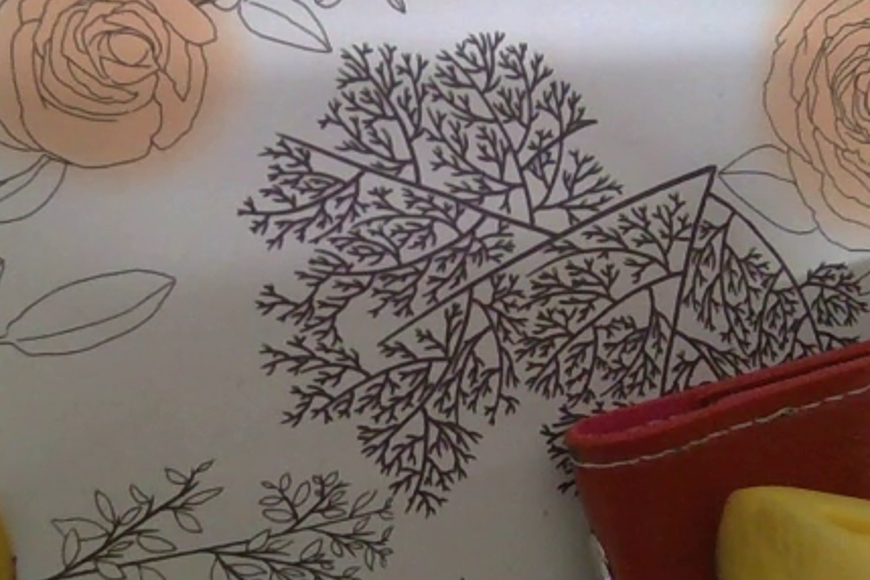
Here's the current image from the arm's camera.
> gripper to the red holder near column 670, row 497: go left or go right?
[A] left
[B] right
B
